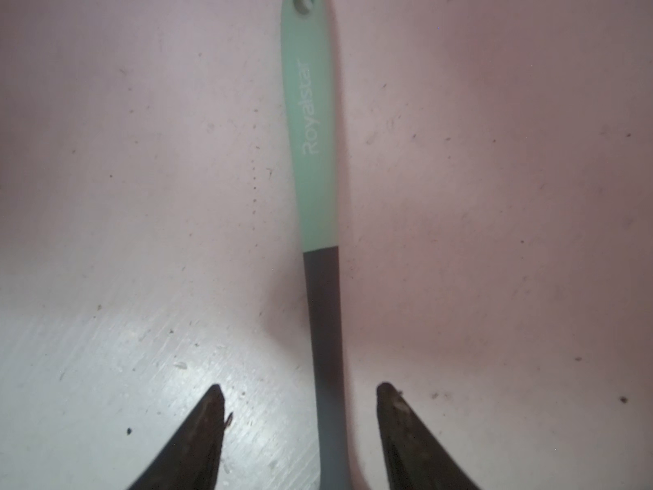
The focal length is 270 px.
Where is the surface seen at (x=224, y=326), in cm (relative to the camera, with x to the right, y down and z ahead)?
(-4.9, 3.6, 12.5)

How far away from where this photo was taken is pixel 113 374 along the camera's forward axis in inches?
4.78

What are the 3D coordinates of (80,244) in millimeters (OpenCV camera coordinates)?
(-115, 0, 116)

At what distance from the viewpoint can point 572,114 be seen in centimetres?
13.2

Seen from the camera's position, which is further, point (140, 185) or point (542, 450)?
point (542, 450)

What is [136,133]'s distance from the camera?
0.379ft

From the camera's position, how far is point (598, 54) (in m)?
0.13

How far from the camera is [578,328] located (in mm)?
138

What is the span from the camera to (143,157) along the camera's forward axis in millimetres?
116

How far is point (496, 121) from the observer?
0.13 meters

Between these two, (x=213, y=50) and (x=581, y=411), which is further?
(x=581, y=411)

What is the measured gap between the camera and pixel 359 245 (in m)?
0.13

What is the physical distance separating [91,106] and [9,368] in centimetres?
12.4

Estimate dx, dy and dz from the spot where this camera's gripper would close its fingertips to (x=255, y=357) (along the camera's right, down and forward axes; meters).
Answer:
(-0.025, 0.000, 0.034)

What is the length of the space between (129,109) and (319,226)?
99mm

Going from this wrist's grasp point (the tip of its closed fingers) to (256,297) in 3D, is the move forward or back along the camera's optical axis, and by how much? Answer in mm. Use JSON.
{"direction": "forward", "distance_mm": 31}

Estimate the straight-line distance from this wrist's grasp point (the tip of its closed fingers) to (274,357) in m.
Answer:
0.04

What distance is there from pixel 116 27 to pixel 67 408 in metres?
0.17

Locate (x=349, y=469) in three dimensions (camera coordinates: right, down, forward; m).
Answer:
(0.010, 0.101, 0.133)

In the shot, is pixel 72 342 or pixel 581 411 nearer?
pixel 72 342

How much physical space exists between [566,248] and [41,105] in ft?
0.81

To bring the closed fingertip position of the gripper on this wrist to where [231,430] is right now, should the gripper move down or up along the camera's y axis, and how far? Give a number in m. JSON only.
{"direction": "down", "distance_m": 0.034}

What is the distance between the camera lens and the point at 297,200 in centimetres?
12.4

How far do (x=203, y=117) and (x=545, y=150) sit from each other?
0.500 ft

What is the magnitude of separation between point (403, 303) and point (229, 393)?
9.2 centimetres
